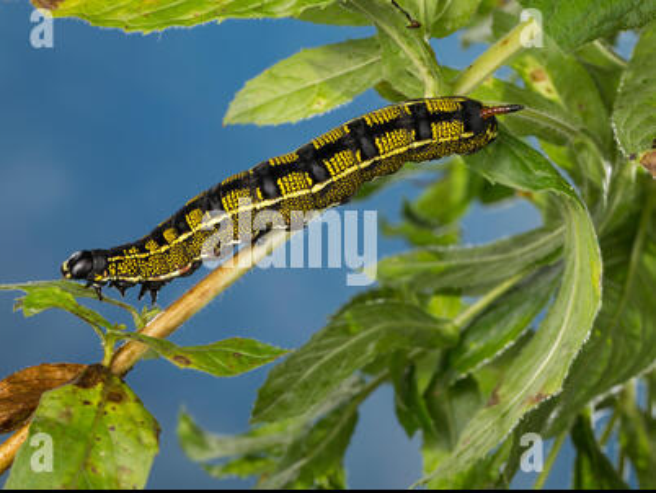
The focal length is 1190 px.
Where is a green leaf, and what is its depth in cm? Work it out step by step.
Pixel: (558, 319)
Endpoints: (483, 456), (555, 172)
Apparent size = √((555 - 483)² + (456 - 172)²) = 293 px
Real size ≈ 4.5 cm
Depth = focal length × real size / apparent size = 1190 × 4.5 / 293 = 18.3 cm
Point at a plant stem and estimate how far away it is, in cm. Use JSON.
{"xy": [139, 348], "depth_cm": 17.8}
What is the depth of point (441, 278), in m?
0.245
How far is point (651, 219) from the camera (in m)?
0.233
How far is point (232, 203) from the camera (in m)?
0.195
